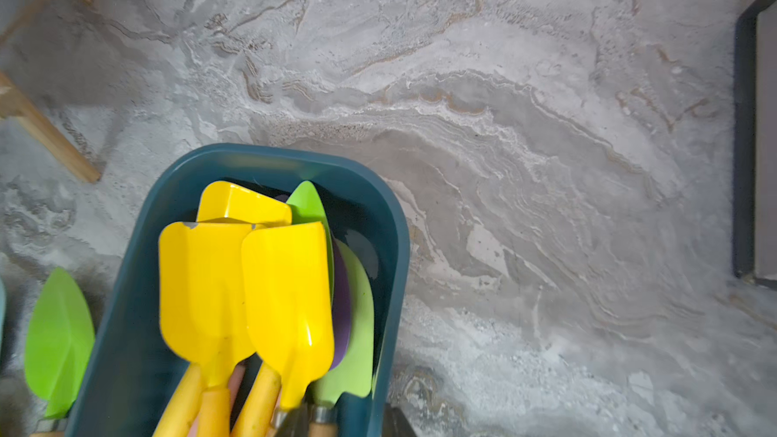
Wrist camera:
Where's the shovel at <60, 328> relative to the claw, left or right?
left
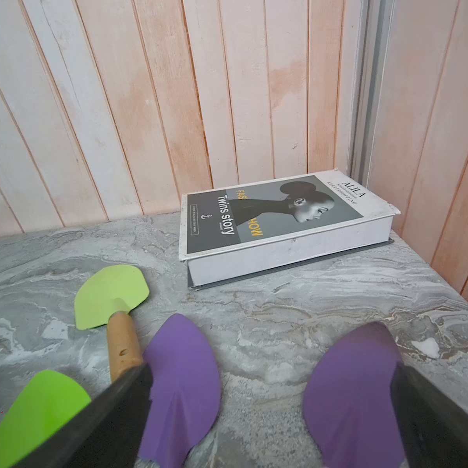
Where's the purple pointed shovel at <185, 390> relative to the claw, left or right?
left
